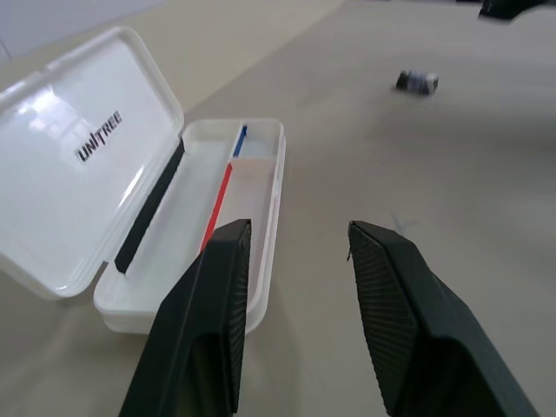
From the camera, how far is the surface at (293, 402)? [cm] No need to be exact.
14

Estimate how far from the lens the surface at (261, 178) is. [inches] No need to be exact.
10

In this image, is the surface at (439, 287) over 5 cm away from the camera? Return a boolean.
true

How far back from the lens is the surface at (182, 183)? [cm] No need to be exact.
26

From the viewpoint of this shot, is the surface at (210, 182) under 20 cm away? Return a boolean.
false

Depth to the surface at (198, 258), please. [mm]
76

